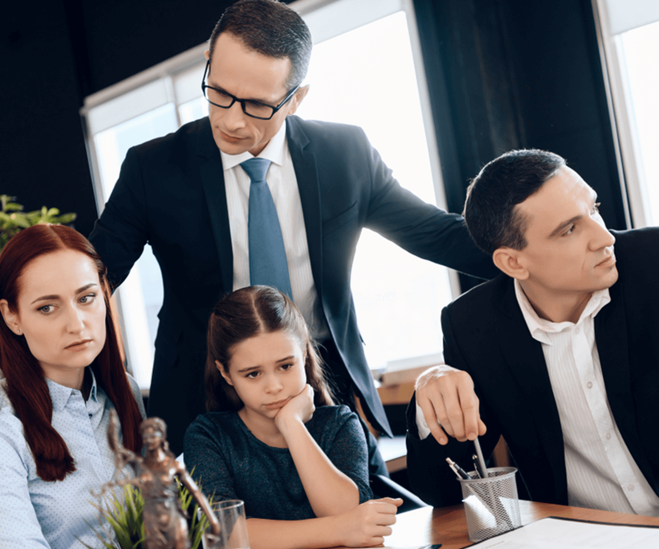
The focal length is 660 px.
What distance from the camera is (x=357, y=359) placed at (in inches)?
75.3

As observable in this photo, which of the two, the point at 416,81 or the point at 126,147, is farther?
the point at 126,147

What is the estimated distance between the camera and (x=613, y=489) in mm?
1463

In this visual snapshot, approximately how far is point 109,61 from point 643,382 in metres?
4.23

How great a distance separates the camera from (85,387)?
1.52 m

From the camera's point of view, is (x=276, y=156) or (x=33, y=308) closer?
(x=33, y=308)

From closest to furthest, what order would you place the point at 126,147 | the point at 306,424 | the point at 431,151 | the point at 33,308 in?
the point at 33,308
the point at 306,424
the point at 431,151
the point at 126,147

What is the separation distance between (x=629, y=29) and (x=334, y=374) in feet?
5.85

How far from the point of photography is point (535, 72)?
2.66m

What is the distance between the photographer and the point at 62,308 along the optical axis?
1.42 metres

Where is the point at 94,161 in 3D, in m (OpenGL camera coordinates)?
(-1.71, 0.83, -4.82)

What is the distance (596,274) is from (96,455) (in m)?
1.14

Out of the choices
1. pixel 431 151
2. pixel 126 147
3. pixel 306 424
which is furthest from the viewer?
pixel 126 147

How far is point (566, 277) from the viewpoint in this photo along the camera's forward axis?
1.48 meters

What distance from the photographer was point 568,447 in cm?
151

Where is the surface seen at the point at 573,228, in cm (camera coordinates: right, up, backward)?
(55, 10, -148)

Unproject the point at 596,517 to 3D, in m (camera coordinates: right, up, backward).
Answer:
(0.43, -0.39, -1.06)

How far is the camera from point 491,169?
1.61 meters

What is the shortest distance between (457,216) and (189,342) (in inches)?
33.7

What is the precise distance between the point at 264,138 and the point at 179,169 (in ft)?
0.98

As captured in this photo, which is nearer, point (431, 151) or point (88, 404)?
point (88, 404)

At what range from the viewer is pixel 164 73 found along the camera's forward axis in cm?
422

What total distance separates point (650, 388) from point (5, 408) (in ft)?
4.37
